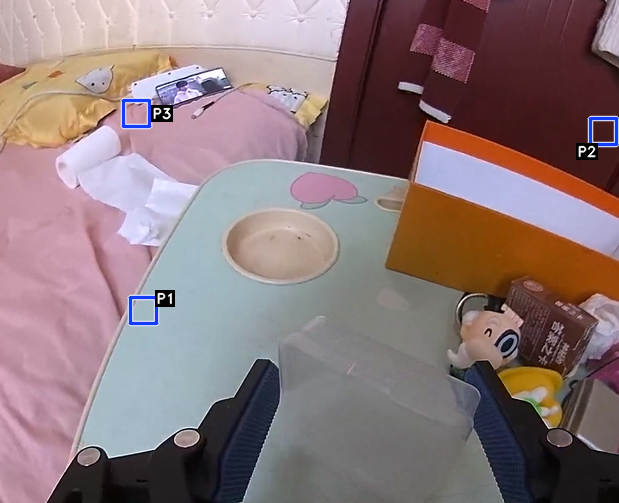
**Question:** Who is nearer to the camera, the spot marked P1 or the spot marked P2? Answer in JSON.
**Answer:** {"estimate": "spot marked P1"}

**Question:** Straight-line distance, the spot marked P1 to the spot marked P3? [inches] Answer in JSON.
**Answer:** {"estimate_in": 23}

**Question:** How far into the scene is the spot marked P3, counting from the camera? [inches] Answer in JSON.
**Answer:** {"estimate_in": 25}

